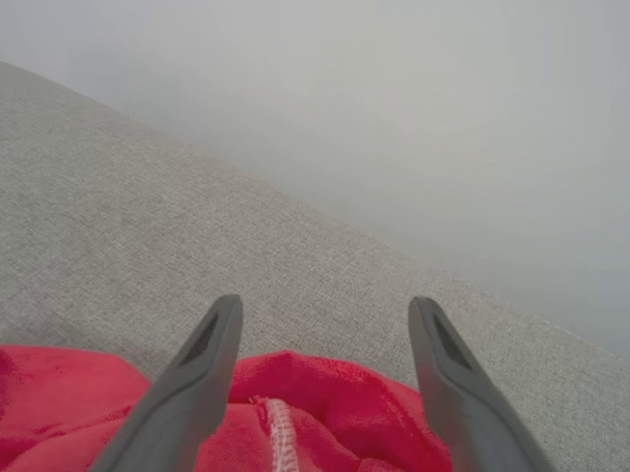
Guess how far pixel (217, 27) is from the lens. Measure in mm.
Roughly 369 mm.

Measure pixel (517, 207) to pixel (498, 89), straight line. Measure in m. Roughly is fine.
Roughly 0.10 m in a straight line.

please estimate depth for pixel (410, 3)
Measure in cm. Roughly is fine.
Looks like 28 cm.

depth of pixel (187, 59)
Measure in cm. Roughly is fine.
Maybe 41 cm.

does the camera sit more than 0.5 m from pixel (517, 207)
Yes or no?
No.

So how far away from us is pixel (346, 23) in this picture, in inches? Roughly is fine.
It's roughly 12 in from the lens.

